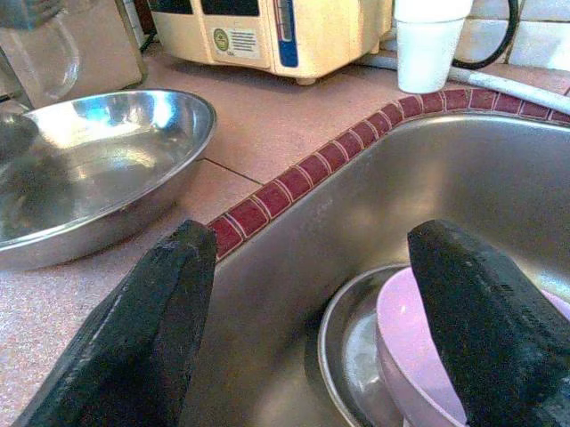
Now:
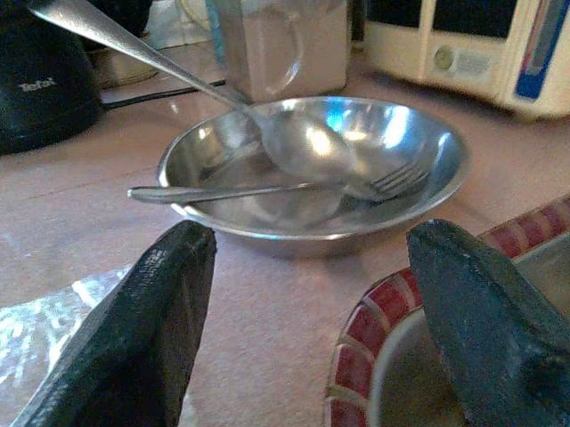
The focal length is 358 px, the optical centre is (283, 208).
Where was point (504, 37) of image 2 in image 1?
[257, 15]
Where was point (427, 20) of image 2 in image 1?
[197, 6]
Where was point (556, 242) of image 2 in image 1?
[320, 188]
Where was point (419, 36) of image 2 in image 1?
[195, 21]
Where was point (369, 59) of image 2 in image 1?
[164, 49]
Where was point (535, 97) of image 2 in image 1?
[296, 64]
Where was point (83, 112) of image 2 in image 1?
out of view
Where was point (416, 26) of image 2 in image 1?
[190, 12]
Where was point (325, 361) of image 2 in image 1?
hidden
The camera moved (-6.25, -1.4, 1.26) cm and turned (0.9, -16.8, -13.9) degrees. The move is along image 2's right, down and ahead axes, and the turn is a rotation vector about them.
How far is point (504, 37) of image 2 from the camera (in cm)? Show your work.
In image 1: (257, 15)
Lens distortion: small
Corrected for the turn = (257, 15) rotated by (-0.9, 16.8, 13.9) degrees = (411, 27)
Disparity in x = 411 - 504 = -93 px
Pixels from centre = 411 - 283 = 128 px
Depth = (focal length * move right - pixels from centre * move ahead) / disparity = (358 * (-6.25) - 128 * 1.26) / (-93) = (-2237.5 - 161.28) / (-93) = -2398.78 / (-93) = 25.8 cm
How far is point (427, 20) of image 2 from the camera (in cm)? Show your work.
In image 1: (197, 6)
Lens distortion: small
Corrected for the turn = (197, 6) rotated by (-0.9, 16.8, 13.9) degrees = (352, 13)
Disparity in x = 352 - 427 = -75 px
Pixels from centre = 352 - 283 = 69 px
Depth = (focal length * move right - pixels from centre * move ahead) / disparity = (358 * (-6.25) - 69 * 1.26) / (-75) = (-2237.5 - 86.94) / (-75) = -2324.44 / (-75) = 31.0 cm
